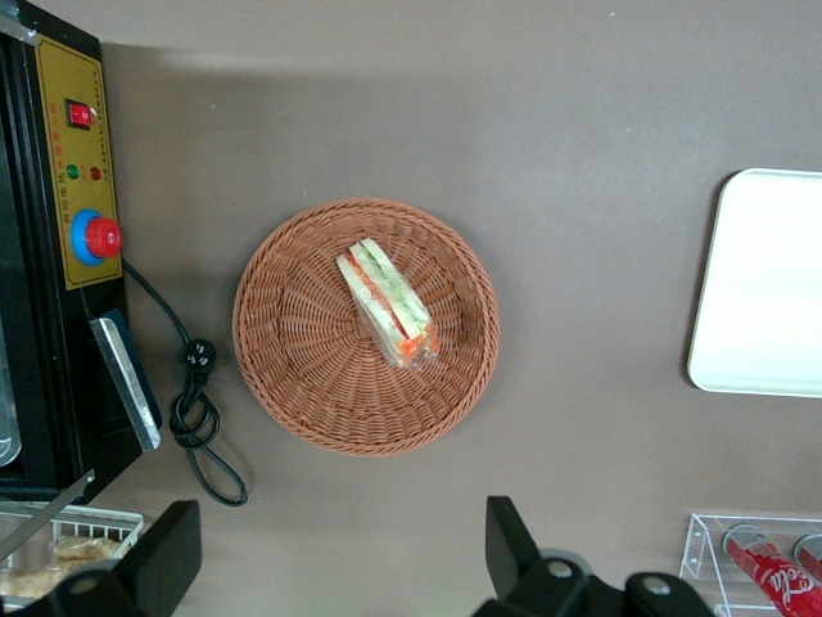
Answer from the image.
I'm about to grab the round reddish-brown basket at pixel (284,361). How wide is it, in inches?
Close to 11.6 inches.
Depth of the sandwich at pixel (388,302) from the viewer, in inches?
Somewhere near 19.5 inches.
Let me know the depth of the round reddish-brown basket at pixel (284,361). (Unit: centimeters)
The camera is 59.4 centimeters from the round reddish-brown basket at pixel (284,361).
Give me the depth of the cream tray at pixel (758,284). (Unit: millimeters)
About 589 millimeters.
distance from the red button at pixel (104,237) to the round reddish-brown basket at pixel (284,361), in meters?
I get 0.233 meters.
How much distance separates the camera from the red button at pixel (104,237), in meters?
Estimated at 0.526 meters.
